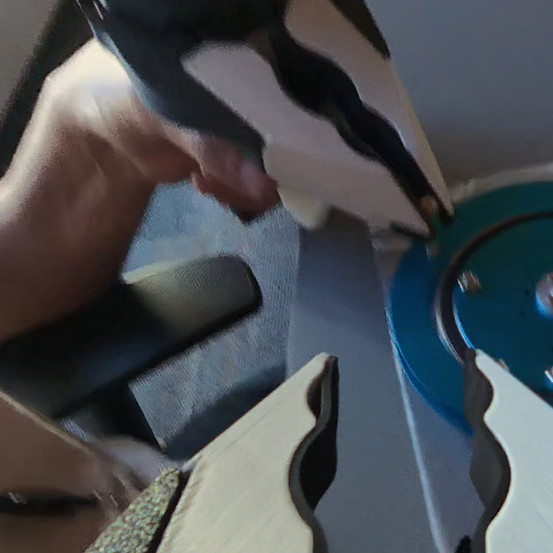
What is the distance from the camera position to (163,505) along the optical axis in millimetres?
85

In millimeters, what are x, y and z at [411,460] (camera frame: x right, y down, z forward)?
(49, 69, 182)

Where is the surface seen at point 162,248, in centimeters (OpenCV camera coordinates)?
(-27.6, -4.2, 155.8)

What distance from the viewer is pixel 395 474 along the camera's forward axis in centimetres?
18.1

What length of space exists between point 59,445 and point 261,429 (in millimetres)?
274

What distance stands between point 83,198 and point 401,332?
21.8 centimetres

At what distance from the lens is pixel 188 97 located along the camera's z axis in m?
0.211

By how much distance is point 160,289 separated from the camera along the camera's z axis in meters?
0.449

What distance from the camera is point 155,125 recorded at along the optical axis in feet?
0.838

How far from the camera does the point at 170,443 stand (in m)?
0.420

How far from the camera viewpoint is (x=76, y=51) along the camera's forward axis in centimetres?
244.3

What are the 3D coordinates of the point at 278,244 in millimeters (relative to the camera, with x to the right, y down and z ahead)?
(19, -59, 1421)

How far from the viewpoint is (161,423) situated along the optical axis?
118.4cm

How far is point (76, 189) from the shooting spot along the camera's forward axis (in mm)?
335
